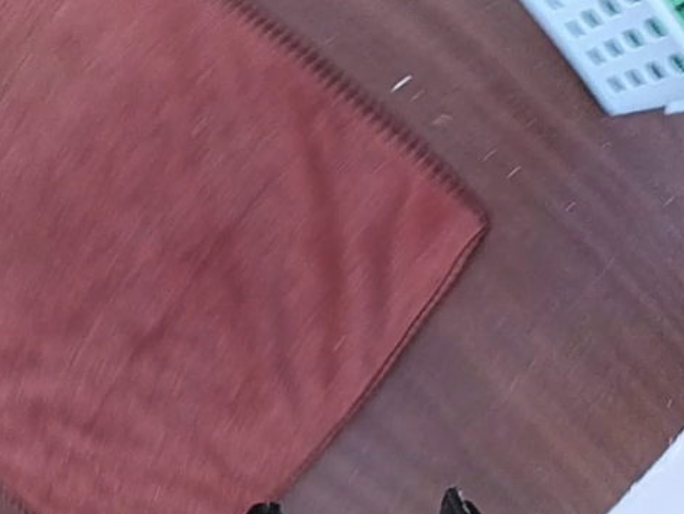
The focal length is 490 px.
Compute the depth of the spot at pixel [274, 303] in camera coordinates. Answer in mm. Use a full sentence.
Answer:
In this image, the depth of the spot at pixel [274, 303] is roughly 213 mm.
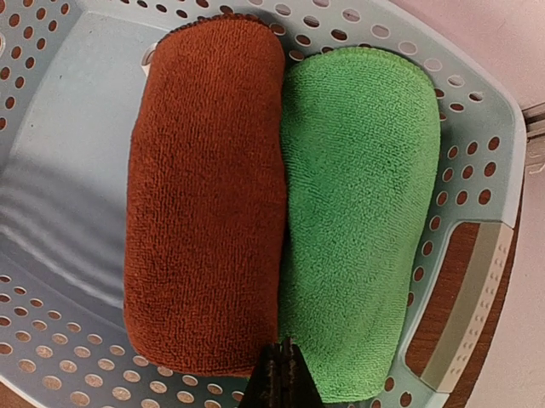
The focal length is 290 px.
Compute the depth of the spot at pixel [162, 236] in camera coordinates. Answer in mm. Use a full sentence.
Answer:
In this image, the depth of the spot at pixel [162, 236] is roughly 92 mm.
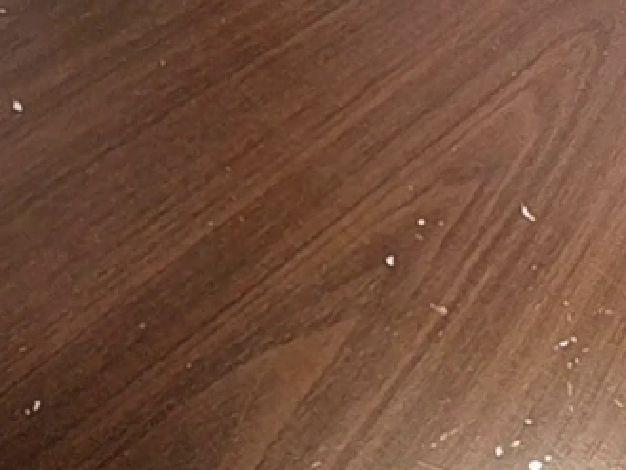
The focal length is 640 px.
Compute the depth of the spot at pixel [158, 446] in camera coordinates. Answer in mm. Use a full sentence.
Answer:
In this image, the depth of the spot at pixel [158, 446] is roughly 184 mm.
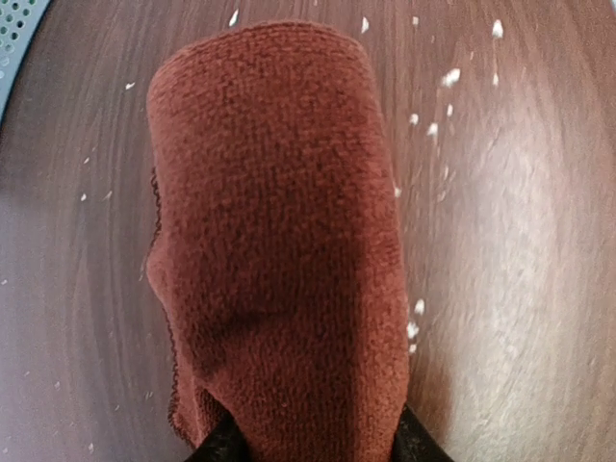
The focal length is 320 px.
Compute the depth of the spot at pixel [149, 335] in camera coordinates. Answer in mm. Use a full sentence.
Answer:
In this image, the depth of the spot at pixel [149, 335] is roughly 130 mm.
